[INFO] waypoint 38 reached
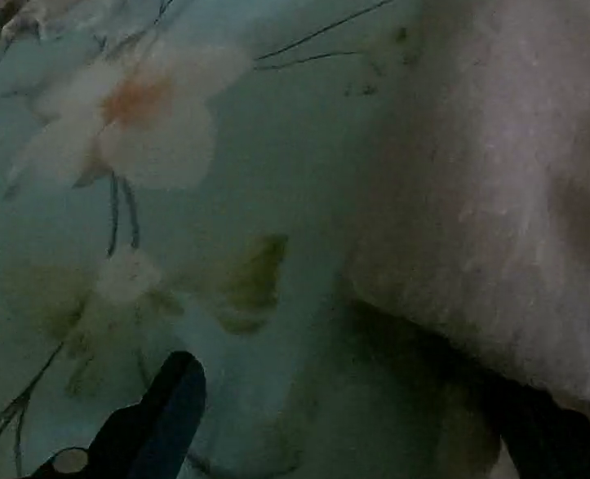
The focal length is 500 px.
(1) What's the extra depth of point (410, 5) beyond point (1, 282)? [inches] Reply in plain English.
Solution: The extra depth of point (410, 5) over point (1, 282) is 2.9 in.
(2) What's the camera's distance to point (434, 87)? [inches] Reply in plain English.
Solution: Point (434, 87) sits 5.2 in from the camera.
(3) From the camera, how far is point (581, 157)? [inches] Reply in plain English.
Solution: Point (581, 157) has a depth from the camera of 4.9 in.
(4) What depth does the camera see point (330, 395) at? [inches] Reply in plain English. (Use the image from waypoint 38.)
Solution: The camera is separated from point (330, 395) by 4.7 in.
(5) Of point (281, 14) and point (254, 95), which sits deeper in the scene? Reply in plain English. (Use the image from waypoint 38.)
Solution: Measured from the camera, the farther of point (281, 14) and point (254, 95) is point (281, 14).
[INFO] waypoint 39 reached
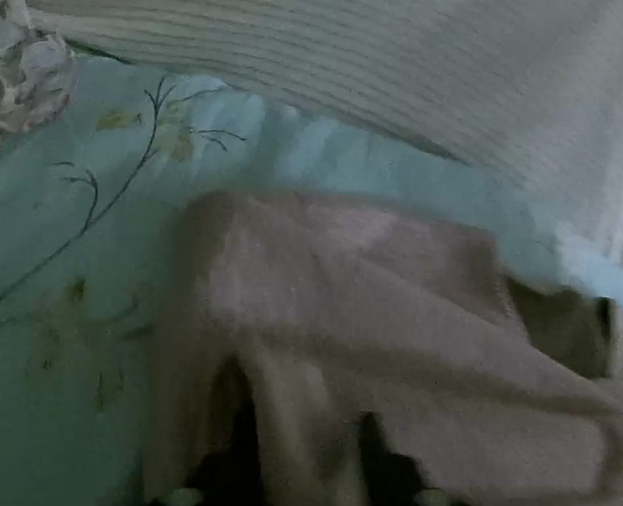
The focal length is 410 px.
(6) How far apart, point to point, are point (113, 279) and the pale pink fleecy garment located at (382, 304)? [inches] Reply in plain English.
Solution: Point (113, 279) and the pale pink fleecy garment located at (382, 304) sit about 4.6 in from each other.
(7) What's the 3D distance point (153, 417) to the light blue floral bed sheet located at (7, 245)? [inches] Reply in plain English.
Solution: As the crow flies, point (153, 417) to the light blue floral bed sheet located at (7, 245) is 4.4 in.
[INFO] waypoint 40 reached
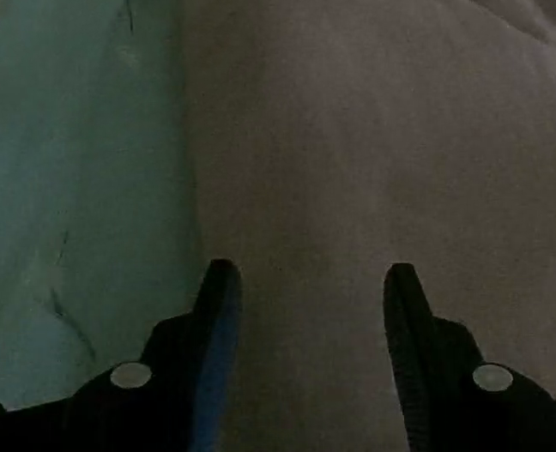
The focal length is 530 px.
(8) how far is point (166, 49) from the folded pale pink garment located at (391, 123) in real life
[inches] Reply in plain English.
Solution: The 3D distance between the folded pale pink garment located at (391, 123) and point (166, 49) comes to 4.4 in.
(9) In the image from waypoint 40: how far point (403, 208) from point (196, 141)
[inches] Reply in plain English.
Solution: As the crow flies, point (403, 208) to point (196, 141) is 2.9 in.
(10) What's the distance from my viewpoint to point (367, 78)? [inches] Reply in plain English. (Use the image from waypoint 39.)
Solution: Along the camera's viewing axis, point (367, 78) is 11.1 in out.
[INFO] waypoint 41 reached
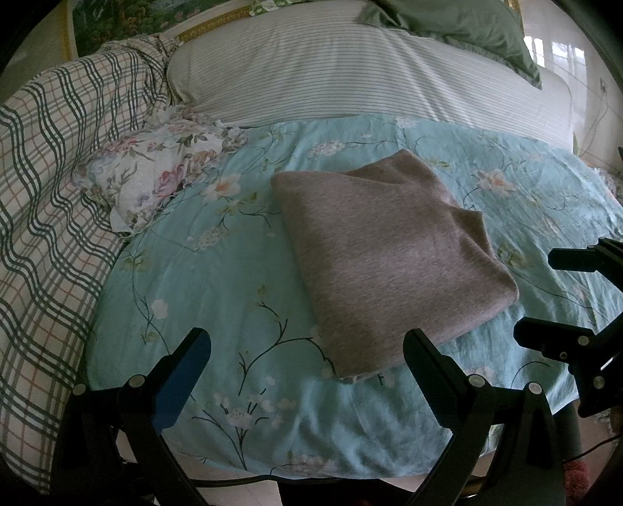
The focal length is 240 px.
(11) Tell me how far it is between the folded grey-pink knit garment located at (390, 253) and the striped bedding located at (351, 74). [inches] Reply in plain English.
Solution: A string stretched from the folded grey-pink knit garment located at (390, 253) to the striped bedding located at (351, 74) would measure 21.0 in.
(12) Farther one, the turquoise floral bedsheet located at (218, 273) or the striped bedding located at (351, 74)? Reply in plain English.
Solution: Comparing how far the turquoise floral bedsheet located at (218, 273) and the striped bedding located at (351, 74) are from the camera, the farther is the striped bedding.
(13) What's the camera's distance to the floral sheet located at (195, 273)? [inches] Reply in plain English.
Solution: From where the picture was taken, the floral sheet located at (195, 273) is about 12.4 in away.
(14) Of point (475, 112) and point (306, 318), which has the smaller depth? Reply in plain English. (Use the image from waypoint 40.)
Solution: In the depth comparison of point (475, 112) and point (306, 318), the closer one is point (306, 318).
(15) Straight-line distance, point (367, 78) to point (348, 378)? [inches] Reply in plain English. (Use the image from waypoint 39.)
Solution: The distance from point (367, 78) to point (348, 378) is 9.0 in.
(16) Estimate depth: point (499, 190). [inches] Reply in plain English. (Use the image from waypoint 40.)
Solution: Judging by eye, point (499, 190) is 7.0 in from the camera.
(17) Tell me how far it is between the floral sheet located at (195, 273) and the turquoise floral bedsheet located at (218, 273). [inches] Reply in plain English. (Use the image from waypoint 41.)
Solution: Straight-line distance, the floral sheet located at (195, 273) to the turquoise floral bedsheet located at (218, 273): 1.6 in.
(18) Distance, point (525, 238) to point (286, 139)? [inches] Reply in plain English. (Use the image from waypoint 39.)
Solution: Measured point to point, point (525, 238) and point (286, 139) are 7.8 in apart.
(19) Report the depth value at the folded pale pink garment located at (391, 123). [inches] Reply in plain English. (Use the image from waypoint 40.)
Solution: Seen from the camera, the folded pale pink garment located at (391, 123) lies at a depth of 6.9 in.
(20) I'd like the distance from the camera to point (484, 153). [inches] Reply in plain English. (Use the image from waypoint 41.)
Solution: The distance between the lens and point (484, 153) is 16.6 in.
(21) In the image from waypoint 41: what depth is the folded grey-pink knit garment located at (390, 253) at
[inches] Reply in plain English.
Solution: Looking through the camera, the folded grey-pink knit garment located at (390, 253) is about 9.4 in away.
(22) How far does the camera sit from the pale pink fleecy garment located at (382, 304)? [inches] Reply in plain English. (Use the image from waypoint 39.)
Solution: In camera coordinates, the pale pink fleecy garment located at (382, 304) has a depth of 6.6 in.
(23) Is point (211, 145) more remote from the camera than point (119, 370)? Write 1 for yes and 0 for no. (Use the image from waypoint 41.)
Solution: 1
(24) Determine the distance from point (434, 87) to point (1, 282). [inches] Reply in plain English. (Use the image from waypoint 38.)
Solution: The actual distance between point (434, 87) and point (1, 282) is close to 5.7 in.
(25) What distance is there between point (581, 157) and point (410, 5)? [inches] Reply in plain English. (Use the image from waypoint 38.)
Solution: The Euclidean distance from point (581, 157) to point (410, 5) measures 5.0 in.
